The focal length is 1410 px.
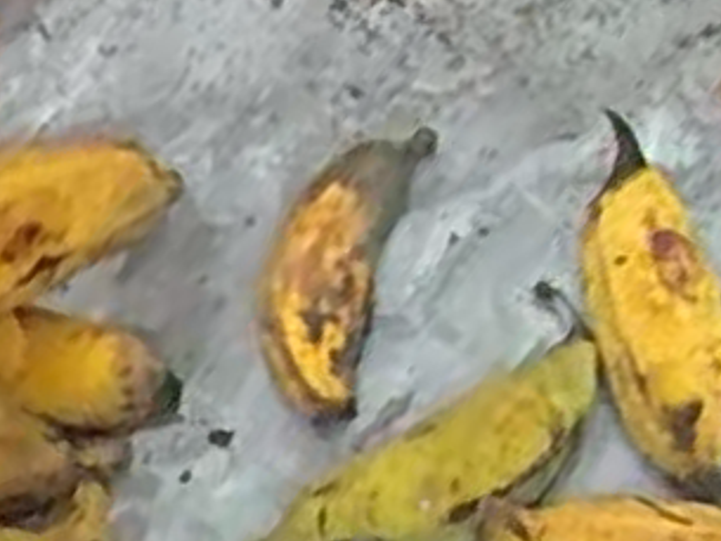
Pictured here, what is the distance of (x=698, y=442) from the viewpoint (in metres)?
0.394

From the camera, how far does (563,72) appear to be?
1.644 feet

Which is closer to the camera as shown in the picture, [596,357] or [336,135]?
[596,357]

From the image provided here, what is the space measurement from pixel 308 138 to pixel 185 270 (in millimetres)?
67

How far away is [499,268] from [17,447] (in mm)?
160

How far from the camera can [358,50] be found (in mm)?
512

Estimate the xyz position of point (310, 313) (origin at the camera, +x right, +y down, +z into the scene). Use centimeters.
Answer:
(-1.5, 1.3, 42.3)

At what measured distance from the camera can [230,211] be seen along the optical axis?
46.9 centimetres

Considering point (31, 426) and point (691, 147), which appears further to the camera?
point (691, 147)

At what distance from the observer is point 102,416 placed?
406 mm

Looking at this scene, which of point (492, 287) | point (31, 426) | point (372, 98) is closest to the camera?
point (31, 426)

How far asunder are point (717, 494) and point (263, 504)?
5.15 inches

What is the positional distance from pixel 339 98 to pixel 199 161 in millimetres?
55

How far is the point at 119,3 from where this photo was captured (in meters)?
0.527

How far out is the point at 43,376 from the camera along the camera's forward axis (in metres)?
0.405

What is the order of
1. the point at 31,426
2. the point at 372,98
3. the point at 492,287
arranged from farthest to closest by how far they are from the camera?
the point at 372,98
the point at 492,287
the point at 31,426

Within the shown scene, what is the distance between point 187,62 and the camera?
507 millimetres

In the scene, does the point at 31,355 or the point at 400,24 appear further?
the point at 400,24

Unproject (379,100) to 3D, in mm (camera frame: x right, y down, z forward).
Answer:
(7, -60, 500)

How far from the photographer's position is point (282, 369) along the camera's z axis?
1.374 ft

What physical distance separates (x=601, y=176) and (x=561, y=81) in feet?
0.154

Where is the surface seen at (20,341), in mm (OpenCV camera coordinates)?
(-96, 20, 407)
